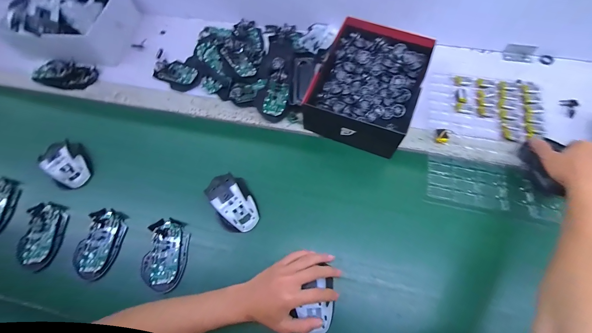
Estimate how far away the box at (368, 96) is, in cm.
51.0
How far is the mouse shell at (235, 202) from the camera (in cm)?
45.3
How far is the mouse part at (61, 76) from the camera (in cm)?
59.6
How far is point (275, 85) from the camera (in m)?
0.534
